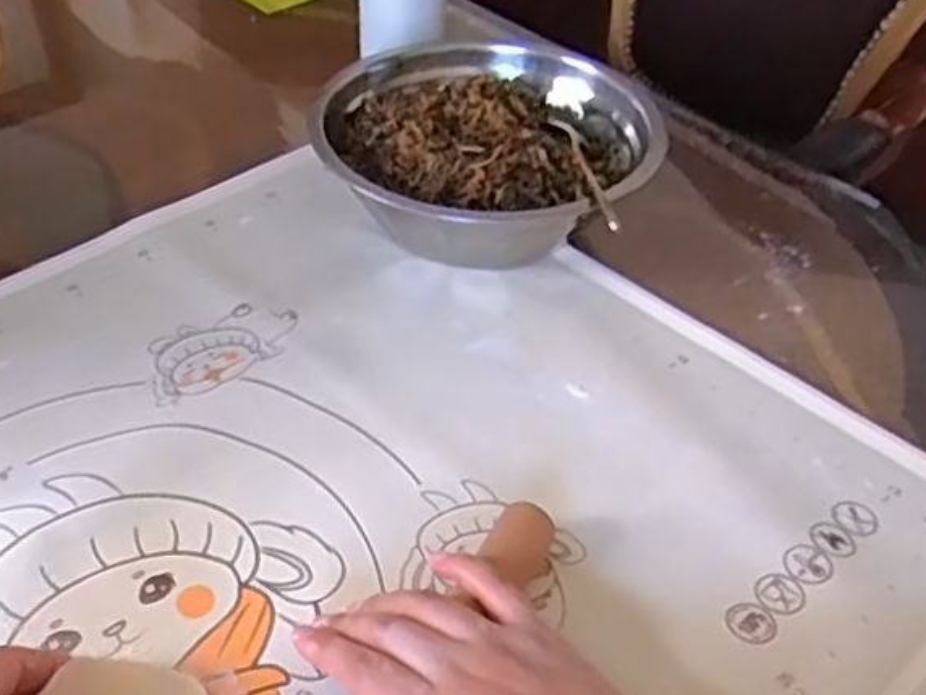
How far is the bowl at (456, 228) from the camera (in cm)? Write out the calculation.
Endpoints: (310, 137), (668, 137)
Physical size: about 22.7 cm
Size in the image = 668 - 310 = 358 px
Focal length: about 920 px
Distance = focal length * physical size / size in the image = 920 * 22.7 / 358 = 58.3 cm
